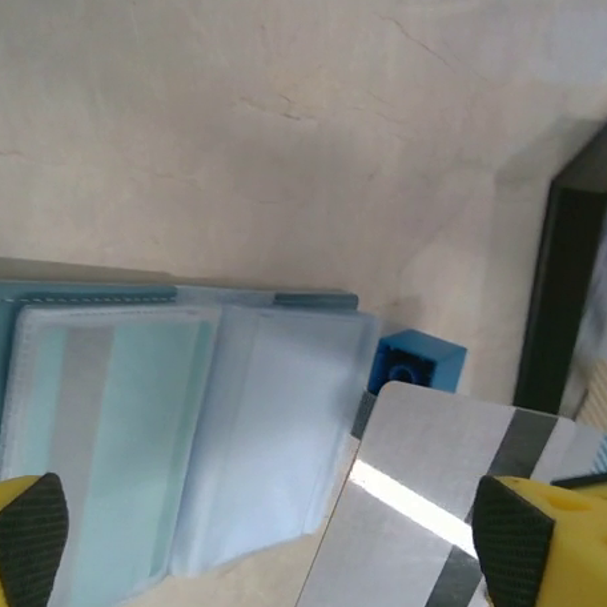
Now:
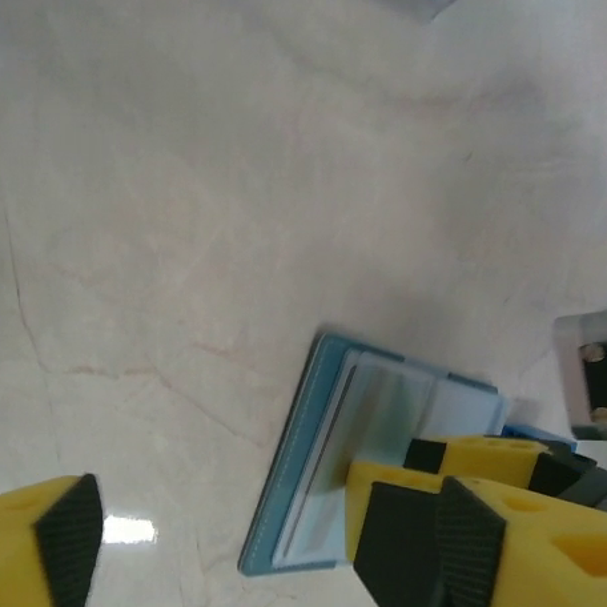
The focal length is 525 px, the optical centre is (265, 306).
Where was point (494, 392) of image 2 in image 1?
[353, 310]
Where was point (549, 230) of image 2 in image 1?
[432, 66]
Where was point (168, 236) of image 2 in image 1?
out of view
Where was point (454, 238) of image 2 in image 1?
[272, 83]
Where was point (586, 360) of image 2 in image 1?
moved
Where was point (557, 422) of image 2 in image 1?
[447, 315]
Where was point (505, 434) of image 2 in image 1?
[380, 349]
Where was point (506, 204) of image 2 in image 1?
[362, 22]
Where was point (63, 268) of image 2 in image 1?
out of view
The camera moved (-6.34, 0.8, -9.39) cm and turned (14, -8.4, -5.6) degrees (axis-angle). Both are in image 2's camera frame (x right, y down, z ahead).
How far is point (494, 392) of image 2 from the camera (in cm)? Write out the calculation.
Match in image 1: (353, 310)
Lens distortion: small
Corrected for the turn = (353, 310) rotated by (-14, 8.4, 5.6) degrees = (432, 457)
Shift in y = 457 - 392 = 65 px
Pixels from centre = 457 - 306 = 151 px
Depth = (focal length × move down - pixels from centre × move ahead) / shift = (525 × 0.8 - 151 × (-9.39)) / 65 = (420 - (-1417.89)) / 65 = 1837.89 / 65 = 28.3 cm
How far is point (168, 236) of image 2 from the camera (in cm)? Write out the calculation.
Match in image 1: out of view, so can't triangulate
Depth by eye ≈ 16.2 cm
